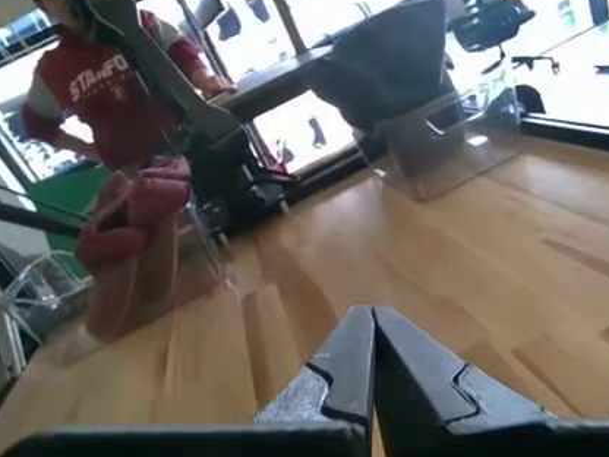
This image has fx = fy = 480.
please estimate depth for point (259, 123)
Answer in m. 0.743m, roughly.
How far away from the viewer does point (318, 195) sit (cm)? I'd estimate 74.3cm.
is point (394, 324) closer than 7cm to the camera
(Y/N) N.
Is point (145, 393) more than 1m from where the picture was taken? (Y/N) N.
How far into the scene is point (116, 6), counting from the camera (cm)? 69.1cm or so.
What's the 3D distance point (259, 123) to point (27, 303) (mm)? 402mm
